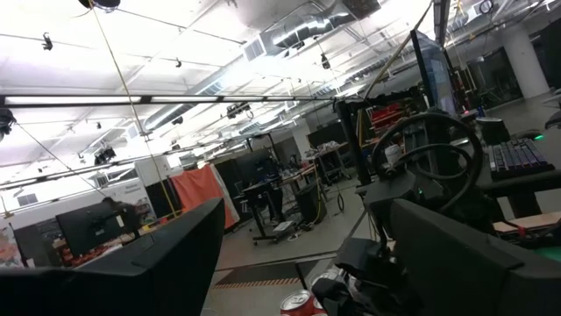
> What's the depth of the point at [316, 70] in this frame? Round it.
5.07 m.
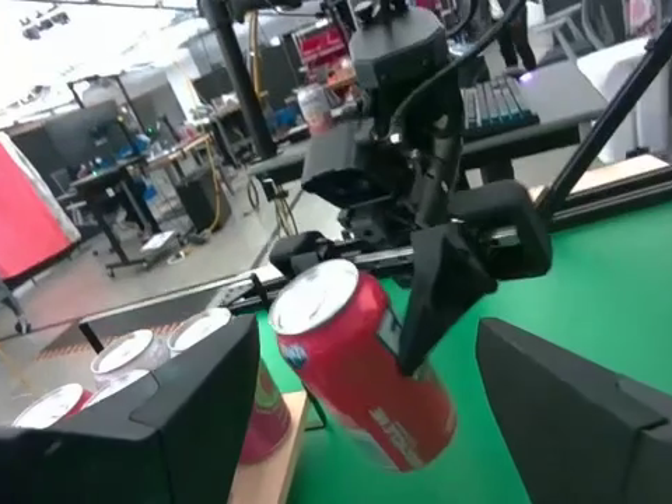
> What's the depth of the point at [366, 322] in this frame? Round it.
0.22 m.
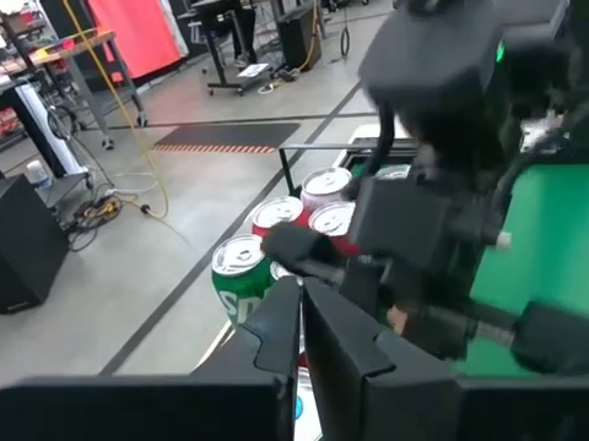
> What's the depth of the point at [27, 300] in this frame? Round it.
2.03 m.
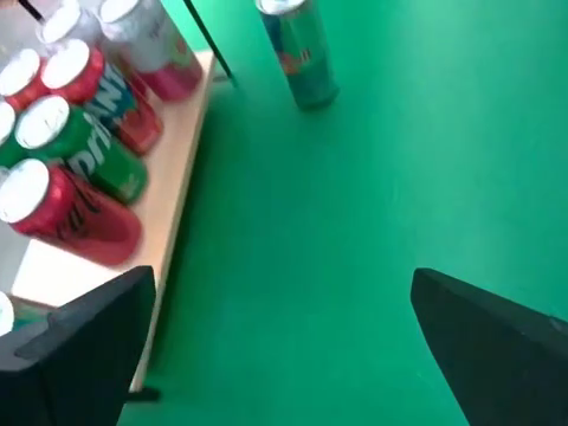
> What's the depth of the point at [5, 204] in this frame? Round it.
0.28 m.
